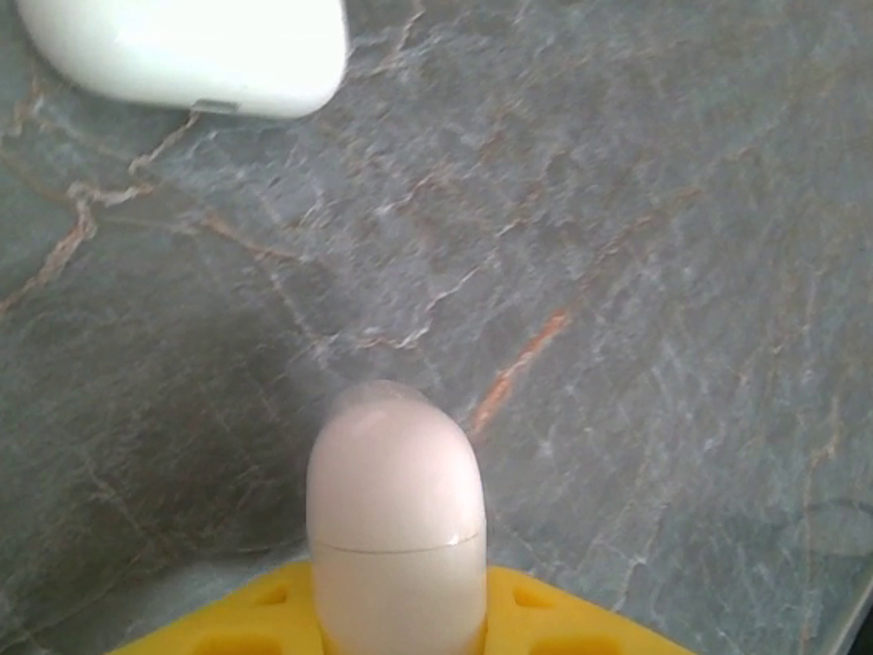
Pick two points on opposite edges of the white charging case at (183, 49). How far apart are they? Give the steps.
Real size ≈ 5.4 cm
Endpoints: (41, 49), (347, 49)
Size in the image = 347 - 41 = 306 px
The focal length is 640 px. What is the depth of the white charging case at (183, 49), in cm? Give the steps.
Distance = focal length * real size / size in the image = 640 * 5.4 / 306 = 11.3 cm
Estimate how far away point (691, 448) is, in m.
0.234
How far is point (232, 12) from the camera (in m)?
0.108
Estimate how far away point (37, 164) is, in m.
0.105
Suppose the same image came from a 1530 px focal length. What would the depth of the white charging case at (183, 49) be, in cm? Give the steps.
Distance = focal length * real size / size in the image = 1530 * 5.4 / 306 = 27.0 cm
